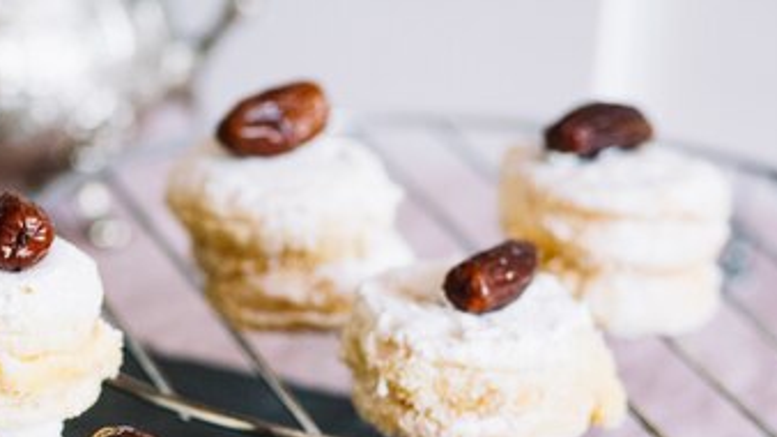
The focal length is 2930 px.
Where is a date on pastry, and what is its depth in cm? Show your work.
Position in the image: (274, 120)
Opposite edges: (219, 139), (325, 102)
Size in pixels = √((325 − 219)² + (139 − 102)²) = 112 px
Physical size ≈ 3.1 cm
Depth = focal length × physical size ÷ size in pixels = 2930 × 3.1 ÷ 112 = 81.1 cm
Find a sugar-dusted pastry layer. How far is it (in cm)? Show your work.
Position in the image: (479, 366)
Opposite edges: (343, 346), (624, 392)
Size in pixels = √((624 − 343)² + (392 − 346)²) = 285 px
Physical size ≈ 7.0 cm
Depth = focal length × physical size ÷ size in pixels = 2930 × 7.0 ÷ 285 = 72.0 cm
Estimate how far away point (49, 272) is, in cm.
69.9
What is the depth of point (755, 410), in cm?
84.6
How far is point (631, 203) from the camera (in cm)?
78.7
